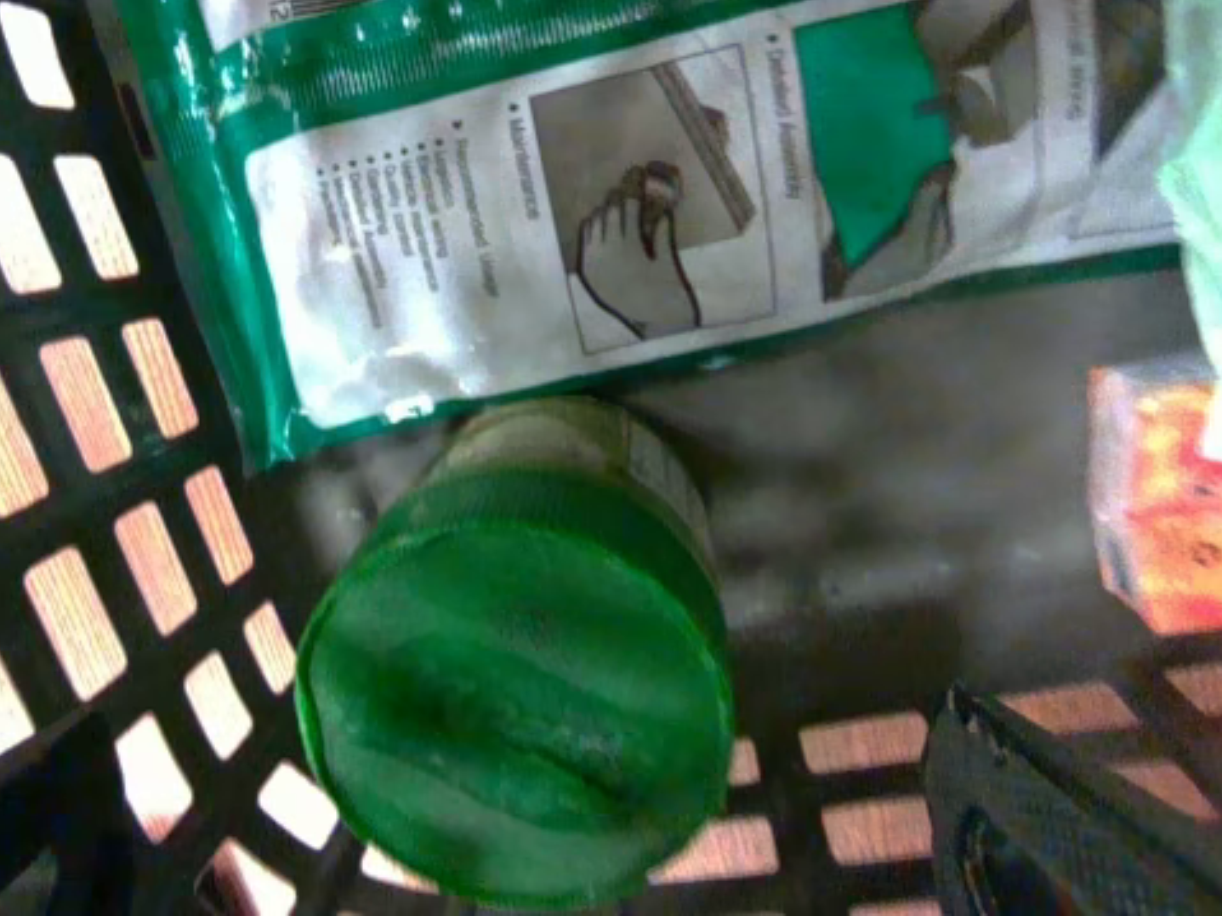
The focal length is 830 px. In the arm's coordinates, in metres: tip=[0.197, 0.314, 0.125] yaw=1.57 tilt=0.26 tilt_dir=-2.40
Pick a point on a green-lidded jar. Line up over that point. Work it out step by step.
Green-lidded jar: at (514, 695)
Going straight down, the gripper lands at: (526, 648)
Offset right in the image: about -0.002 m
Offset up in the image: about -0.008 m
Image right, in the arm's axes = (cos(yaw), sin(yaw)) = (cos(1.57), sin(1.57)) = (0.001, 1.000)
Image up, in the arm's axes = (-sin(yaw), cos(yaw)) = (-1.000, 0.001)
Move = offset right * image right + offset up * image up = -0.002 * (0.001, 1.000) + (-0.008) * (-1.000, 0.001) = (0.008, -0.002) m
New position = tip + move = (0.197, 0.314) + (0.008, -0.002) = (0.205, 0.312) m
Length of the move = sqrt(0.008^2 + (-0.002)^2) = 0.008 m
Lined up already (within 0.02 m)? 0.008 < 0.02, so yes
